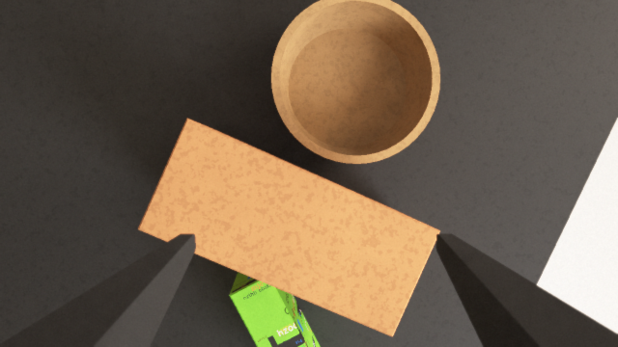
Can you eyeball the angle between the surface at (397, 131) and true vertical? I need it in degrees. 11 deg
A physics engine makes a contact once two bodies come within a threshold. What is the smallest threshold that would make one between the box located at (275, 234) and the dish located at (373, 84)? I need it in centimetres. 1.2 centimeters
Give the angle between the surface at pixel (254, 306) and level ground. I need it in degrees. 0 deg
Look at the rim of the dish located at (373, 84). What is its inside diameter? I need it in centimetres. 9.3 centimeters
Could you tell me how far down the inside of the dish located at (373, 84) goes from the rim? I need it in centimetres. 3.7 centimeters
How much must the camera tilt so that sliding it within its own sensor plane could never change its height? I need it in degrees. 4 deg
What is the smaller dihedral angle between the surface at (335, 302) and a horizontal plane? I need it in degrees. 0 deg
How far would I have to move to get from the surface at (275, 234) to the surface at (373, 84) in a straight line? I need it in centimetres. 14.3 centimeters
